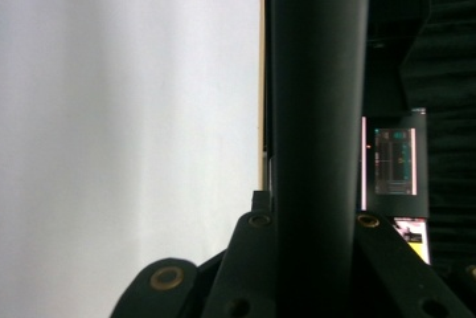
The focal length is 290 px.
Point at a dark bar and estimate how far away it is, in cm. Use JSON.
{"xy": [319, 28], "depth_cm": 4.1}
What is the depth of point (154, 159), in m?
0.200
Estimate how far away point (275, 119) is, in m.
0.048
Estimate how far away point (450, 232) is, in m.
2.095
